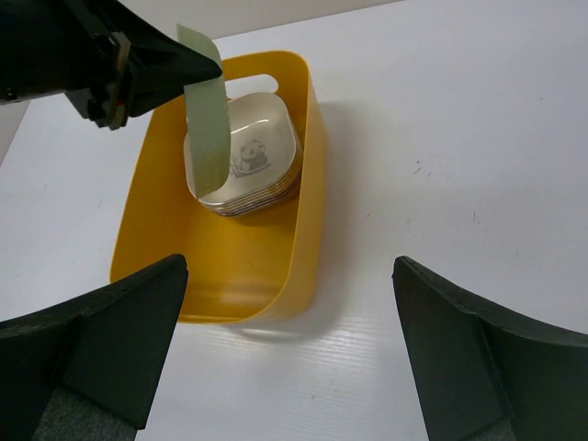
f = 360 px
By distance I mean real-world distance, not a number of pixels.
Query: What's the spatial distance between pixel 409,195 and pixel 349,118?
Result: roughly 0.144 metres
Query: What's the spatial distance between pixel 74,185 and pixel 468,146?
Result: roughly 0.627 metres
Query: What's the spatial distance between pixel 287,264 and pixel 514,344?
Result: roughly 0.380 metres
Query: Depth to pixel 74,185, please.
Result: roughly 0.625 metres
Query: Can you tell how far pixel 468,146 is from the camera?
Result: roughly 0.425 metres
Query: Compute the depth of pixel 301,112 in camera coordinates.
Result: roughly 0.494 metres
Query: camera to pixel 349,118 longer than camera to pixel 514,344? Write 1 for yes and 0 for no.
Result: 1
